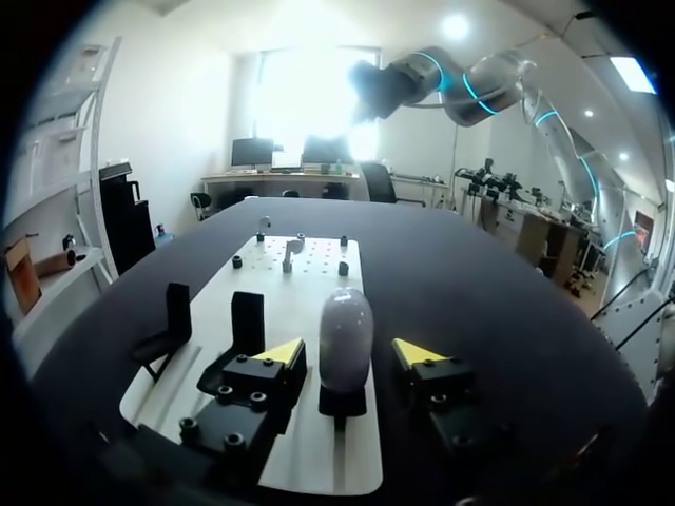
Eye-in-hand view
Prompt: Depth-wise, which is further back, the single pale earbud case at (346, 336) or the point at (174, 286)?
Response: point at (174, 286)

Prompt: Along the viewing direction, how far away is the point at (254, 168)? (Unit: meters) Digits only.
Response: 2.40

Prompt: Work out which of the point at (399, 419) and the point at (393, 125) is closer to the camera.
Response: point at (399, 419)

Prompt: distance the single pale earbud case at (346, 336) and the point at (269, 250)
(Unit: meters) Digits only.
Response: 0.22

